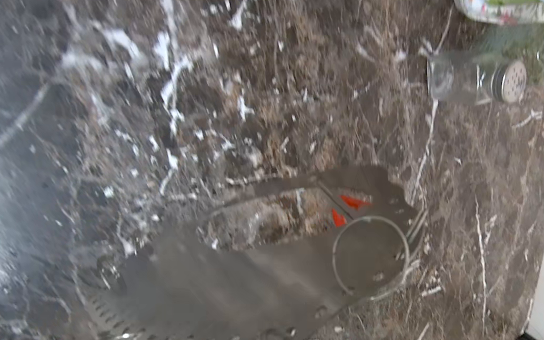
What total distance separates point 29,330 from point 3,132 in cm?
12.4

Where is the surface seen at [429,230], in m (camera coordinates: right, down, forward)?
(0.196, 0.070, 0.405)

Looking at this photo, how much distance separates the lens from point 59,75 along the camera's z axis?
247 mm

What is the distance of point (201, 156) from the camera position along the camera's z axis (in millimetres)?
285

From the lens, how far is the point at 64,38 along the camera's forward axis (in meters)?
0.24

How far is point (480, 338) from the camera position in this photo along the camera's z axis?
526 mm

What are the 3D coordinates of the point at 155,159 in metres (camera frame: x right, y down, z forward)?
(-0.076, -0.005, 0.275)

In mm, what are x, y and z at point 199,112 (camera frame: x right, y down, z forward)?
(-47, -37, 277)

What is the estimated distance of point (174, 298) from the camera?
30.4 centimetres

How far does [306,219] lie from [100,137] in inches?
6.59

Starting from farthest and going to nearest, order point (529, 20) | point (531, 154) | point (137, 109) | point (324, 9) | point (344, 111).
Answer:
point (531, 154) → point (529, 20) → point (344, 111) → point (324, 9) → point (137, 109)

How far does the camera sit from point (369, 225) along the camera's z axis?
0.36 meters

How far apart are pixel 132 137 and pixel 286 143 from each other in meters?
0.11

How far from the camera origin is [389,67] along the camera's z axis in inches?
12.84

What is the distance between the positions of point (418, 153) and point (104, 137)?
283mm

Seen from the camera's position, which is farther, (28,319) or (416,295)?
(416,295)

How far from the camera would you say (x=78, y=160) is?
260 mm

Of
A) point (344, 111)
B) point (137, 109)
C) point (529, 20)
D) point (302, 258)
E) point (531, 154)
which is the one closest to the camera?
point (137, 109)

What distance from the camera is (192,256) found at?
0.30 meters

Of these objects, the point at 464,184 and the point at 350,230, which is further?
the point at 464,184

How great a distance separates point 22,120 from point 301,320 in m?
0.26

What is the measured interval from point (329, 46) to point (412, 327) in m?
0.36

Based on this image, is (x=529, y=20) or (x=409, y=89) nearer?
(x=409, y=89)
